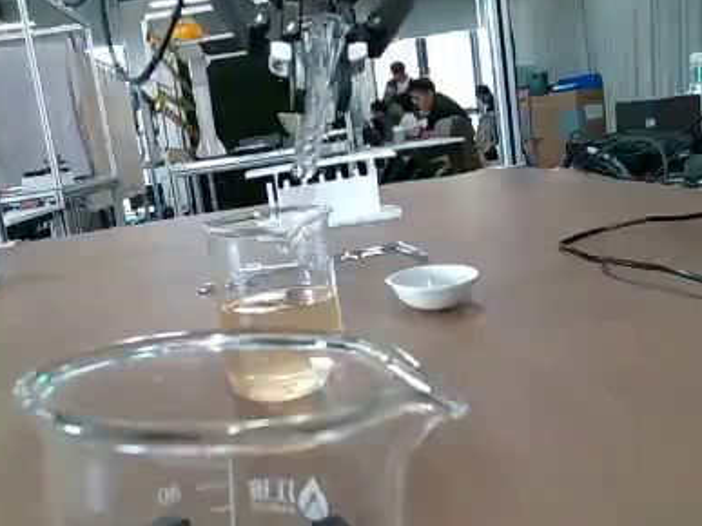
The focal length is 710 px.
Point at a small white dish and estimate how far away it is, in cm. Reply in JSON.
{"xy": [432, 287], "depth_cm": 50.3}
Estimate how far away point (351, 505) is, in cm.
11.7
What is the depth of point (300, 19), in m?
0.468
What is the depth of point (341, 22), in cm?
47.2
